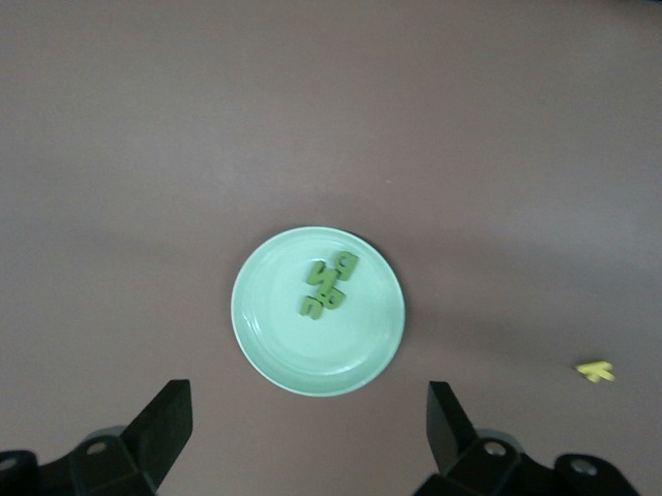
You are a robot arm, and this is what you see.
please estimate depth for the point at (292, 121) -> Somewhere near 46.3 centimeters.
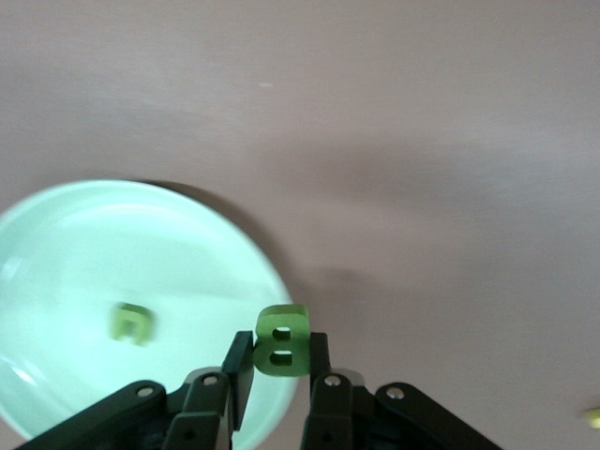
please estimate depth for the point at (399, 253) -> Somewhere near 22.7 centimeters.
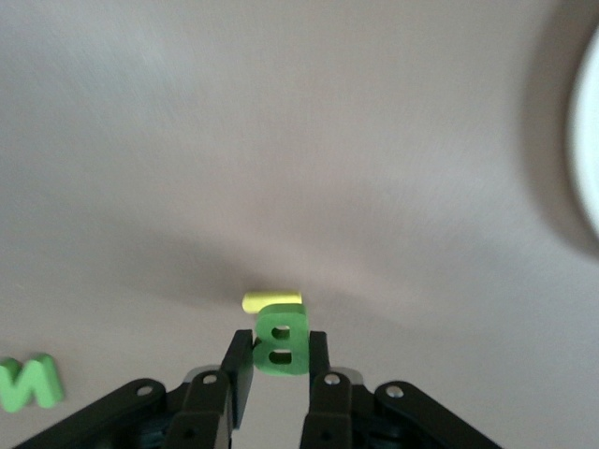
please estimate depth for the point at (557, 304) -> Somewhere near 21.8 centimeters.
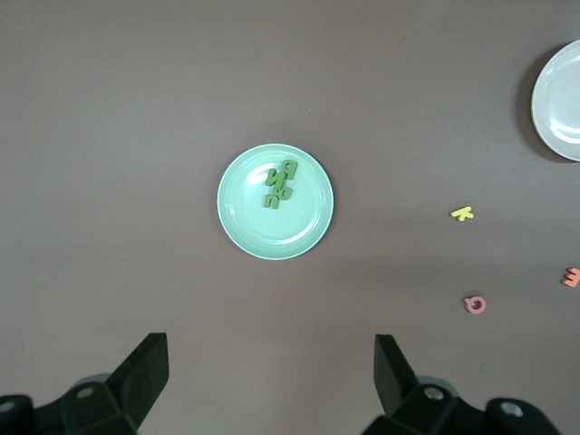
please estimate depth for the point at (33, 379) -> Somewhere near 68.6 centimeters.
